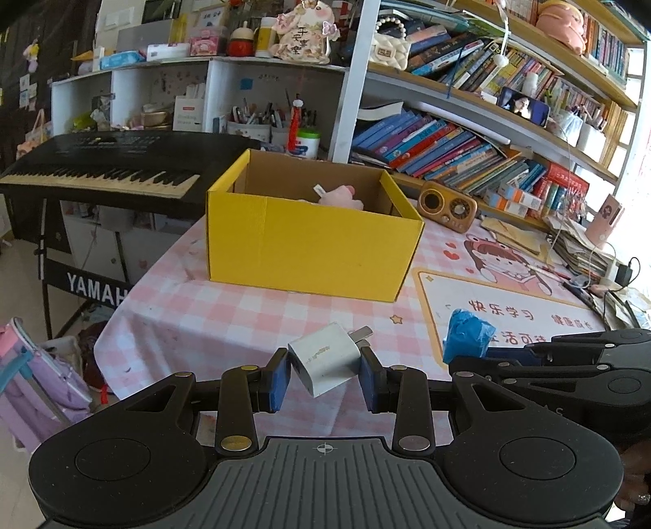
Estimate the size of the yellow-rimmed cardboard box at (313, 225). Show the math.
True size ≈ 23.6 cm
Edge pixels: (206, 212), (419, 239)
Size in pixels = sqrt((419 - 206)^2 + (239 - 212)^2) = 215 px
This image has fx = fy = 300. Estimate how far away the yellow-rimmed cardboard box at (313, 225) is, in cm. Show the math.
Depth = focal length * true size / size in pixels = 300 * 23.6 / 215 = 32.9 cm
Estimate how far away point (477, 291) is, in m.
0.46
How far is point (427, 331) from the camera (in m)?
0.36
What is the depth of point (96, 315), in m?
1.01
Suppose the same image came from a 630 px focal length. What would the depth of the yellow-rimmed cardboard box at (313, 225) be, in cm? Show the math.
Depth = focal length * true size / size in pixels = 630 * 23.6 / 215 = 69.2 cm
